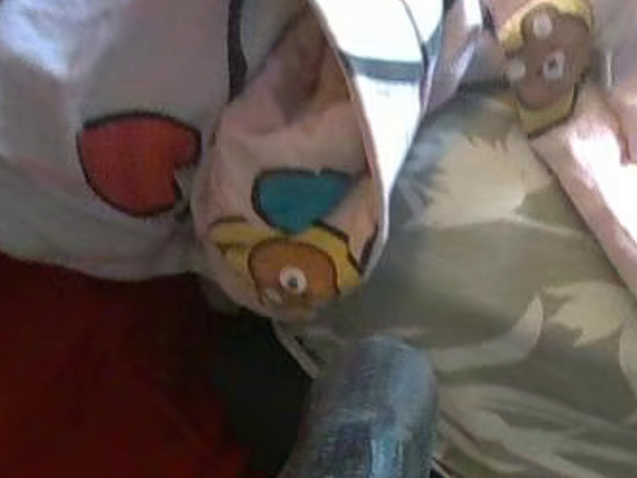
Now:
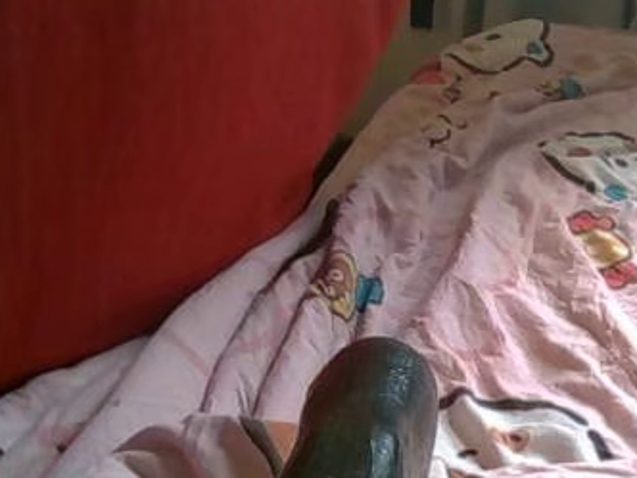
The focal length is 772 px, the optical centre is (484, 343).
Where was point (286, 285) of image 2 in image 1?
out of view
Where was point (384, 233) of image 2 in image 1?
out of view
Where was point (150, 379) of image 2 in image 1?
out of view
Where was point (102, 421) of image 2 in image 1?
out of view
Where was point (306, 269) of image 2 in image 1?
out of view
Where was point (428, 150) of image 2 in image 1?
out of view
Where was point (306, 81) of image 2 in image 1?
out of view
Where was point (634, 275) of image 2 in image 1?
out of view
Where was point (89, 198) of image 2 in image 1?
out of view
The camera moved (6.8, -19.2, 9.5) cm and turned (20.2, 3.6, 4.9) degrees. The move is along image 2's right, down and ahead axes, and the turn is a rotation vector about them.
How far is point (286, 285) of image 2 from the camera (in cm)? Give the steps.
In image 1: out of view, so can't triangulate
Depth ~ 59.5 cm
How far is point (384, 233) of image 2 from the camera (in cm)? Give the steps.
In image 1: out of view, so can't triangulate
Depth ~ 69.4 cm
